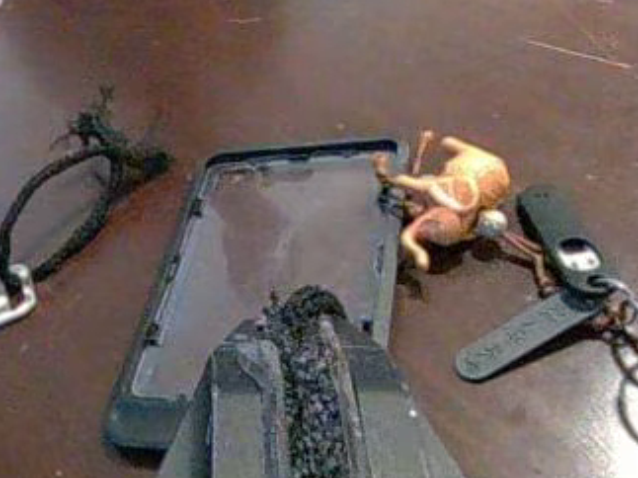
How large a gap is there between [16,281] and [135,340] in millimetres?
49

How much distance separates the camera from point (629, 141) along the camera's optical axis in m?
0.220

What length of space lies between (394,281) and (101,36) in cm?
18.7

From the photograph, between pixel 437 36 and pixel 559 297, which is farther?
pixel 437 36

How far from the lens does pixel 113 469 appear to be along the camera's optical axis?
0.599ft

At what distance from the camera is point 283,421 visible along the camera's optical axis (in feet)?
0.275

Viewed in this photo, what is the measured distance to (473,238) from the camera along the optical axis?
0.211 m

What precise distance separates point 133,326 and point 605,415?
0.380ft

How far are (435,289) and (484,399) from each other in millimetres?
35

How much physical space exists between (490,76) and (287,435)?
0.192 meters

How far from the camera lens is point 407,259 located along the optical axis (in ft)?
0.682

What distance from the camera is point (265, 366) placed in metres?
0.091

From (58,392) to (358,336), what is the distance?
0.422 ft

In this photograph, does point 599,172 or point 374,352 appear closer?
point 374,352

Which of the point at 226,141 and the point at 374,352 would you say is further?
the point at 226,141

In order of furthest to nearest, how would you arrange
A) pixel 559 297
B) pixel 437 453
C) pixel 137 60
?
pixel 137 60 > pixel 559 297 > pixel 437 453

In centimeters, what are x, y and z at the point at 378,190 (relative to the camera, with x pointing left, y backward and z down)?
(-1.6, -22.6, -1.3)

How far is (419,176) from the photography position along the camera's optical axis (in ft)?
0.749

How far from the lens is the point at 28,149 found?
0.277 meters

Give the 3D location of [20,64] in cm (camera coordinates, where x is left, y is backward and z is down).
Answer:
(12.4, -32.1, -7.3)

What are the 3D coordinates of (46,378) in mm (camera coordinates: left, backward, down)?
(72, -205, 37)

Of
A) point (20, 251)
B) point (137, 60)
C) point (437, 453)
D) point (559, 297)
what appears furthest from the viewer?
point (137, 60)

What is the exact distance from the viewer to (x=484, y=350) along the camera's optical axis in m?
0.183
